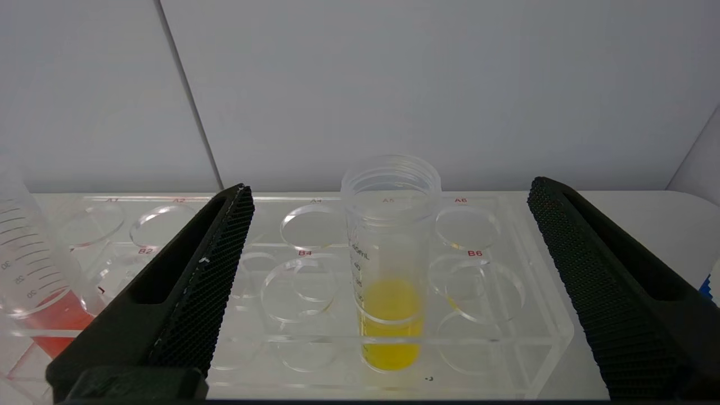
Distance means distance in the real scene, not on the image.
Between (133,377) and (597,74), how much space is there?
312mm

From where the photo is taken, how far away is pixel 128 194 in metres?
0.32

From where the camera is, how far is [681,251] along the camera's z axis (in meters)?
0.25

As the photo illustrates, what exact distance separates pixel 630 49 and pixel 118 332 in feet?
1.05

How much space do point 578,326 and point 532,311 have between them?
0.082 ft

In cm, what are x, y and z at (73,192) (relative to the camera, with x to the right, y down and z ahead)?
(-26.9, -1.4, 33.7)

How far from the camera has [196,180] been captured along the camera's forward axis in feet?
1.06

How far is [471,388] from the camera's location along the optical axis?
0.18 metres

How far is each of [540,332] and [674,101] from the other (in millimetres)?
211

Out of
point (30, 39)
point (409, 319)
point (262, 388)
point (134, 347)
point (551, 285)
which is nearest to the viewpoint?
point (134, 347)

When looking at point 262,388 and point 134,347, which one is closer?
point 134,347

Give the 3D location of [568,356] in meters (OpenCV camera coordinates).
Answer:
(0.110, 0.079, 0.193)

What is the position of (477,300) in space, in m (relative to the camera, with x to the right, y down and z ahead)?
(0.068, 0.055, 0.215)

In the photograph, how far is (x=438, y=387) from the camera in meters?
0.18

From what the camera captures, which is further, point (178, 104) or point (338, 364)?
point (178, 104)

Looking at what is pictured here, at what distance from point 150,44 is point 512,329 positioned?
0.30m

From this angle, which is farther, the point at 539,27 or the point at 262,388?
the point at 539,27

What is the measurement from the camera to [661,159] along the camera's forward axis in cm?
30.2

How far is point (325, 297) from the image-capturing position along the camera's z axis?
213 millimetres

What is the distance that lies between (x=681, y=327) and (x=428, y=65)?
0.739ft

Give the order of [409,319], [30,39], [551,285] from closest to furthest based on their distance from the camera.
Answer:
[409,319]
[551,285]
[30,39]

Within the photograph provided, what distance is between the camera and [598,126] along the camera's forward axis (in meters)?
0.28

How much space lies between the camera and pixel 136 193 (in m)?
0.32
